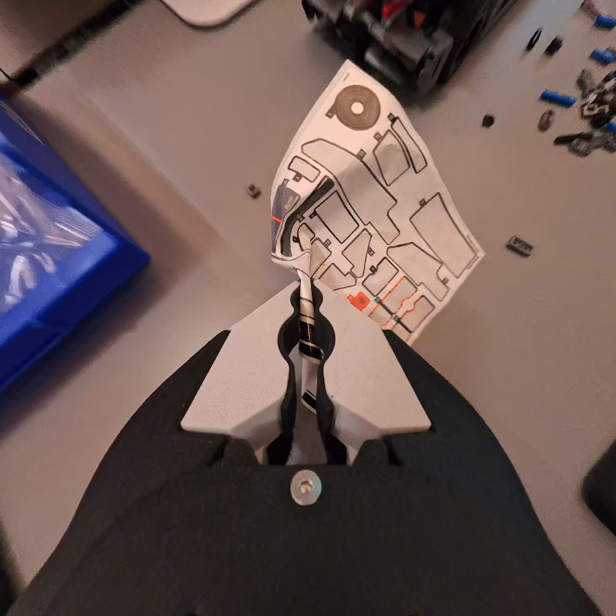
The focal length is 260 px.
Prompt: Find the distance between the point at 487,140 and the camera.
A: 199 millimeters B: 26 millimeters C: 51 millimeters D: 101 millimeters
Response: A

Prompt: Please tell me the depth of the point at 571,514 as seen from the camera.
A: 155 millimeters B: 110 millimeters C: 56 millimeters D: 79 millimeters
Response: A

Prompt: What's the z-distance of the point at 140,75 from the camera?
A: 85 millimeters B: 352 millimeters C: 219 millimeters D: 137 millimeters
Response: C

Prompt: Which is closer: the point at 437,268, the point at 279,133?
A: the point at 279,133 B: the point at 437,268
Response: B

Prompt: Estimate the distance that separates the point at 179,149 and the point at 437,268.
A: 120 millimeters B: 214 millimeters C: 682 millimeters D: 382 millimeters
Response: B

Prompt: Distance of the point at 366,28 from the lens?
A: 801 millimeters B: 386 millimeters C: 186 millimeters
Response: C

